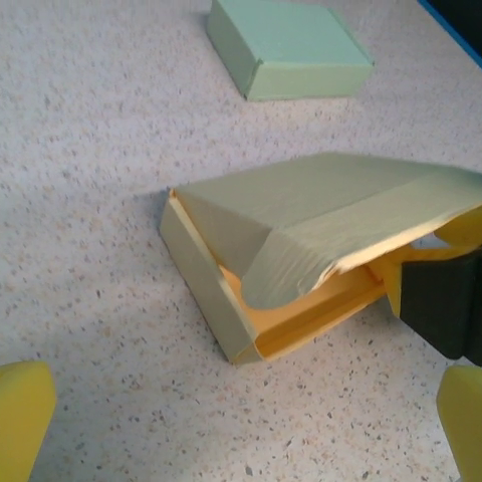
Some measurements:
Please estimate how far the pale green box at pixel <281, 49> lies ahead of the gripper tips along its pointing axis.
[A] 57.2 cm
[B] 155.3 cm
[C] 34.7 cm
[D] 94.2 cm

[C]

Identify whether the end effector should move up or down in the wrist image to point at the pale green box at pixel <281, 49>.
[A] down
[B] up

[B]

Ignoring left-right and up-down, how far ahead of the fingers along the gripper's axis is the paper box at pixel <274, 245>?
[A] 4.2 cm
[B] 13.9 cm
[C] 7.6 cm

[C]

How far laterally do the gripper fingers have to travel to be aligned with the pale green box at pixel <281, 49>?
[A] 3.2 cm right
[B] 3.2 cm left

[A]

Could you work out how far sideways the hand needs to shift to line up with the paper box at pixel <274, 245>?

1.2 cm right

